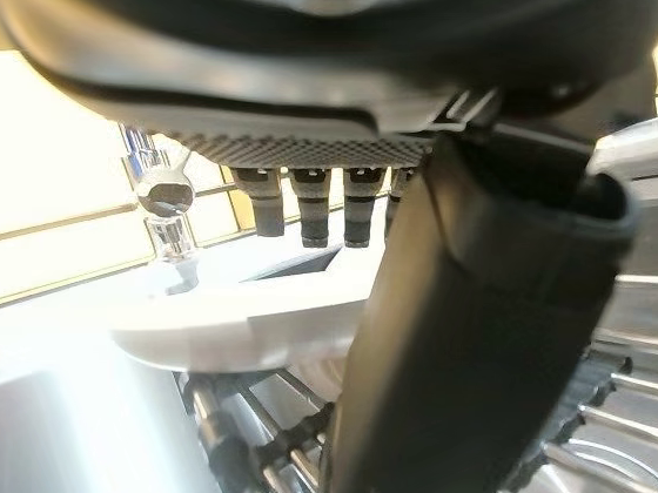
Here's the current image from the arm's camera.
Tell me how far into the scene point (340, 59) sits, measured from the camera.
About 49 mm
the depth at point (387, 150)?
About 72 mm
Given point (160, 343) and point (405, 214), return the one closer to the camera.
Point (405, 214)
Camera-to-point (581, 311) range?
About 51 mm
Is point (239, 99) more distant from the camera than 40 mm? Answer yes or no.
Yes
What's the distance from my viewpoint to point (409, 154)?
About 72 mm
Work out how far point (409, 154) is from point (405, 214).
About 18 mm
